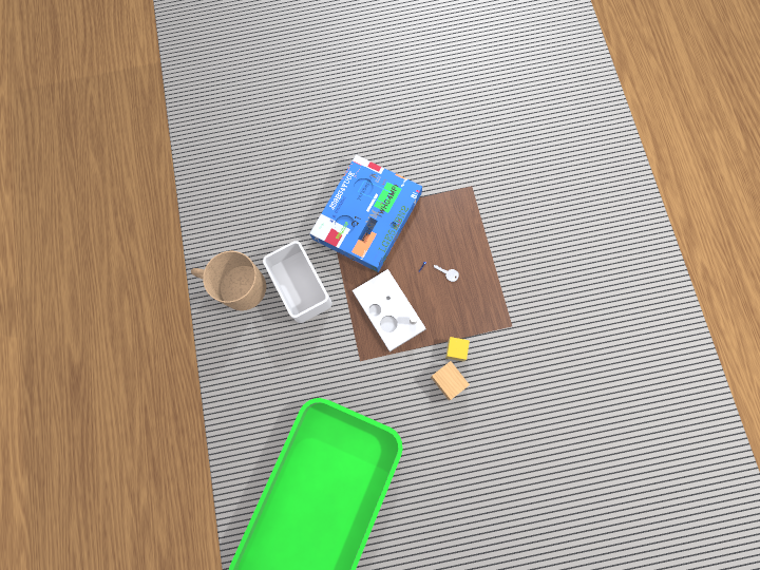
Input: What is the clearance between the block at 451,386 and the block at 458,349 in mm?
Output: 8 mm.
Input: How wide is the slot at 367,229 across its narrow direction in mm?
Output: 16 mm.
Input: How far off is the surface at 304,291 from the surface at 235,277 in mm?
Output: 136 mm.
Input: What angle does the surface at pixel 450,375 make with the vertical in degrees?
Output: 90 deg.
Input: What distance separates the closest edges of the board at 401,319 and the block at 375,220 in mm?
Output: 7 mm.
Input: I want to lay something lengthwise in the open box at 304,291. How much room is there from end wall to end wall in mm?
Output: 121 mm.
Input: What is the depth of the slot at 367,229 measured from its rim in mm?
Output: 26 mm.
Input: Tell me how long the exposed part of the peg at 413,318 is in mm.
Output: 28 mm.
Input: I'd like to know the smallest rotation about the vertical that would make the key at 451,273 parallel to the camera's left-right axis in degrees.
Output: 30 deg.
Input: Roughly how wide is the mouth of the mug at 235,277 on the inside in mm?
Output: 89 mm.
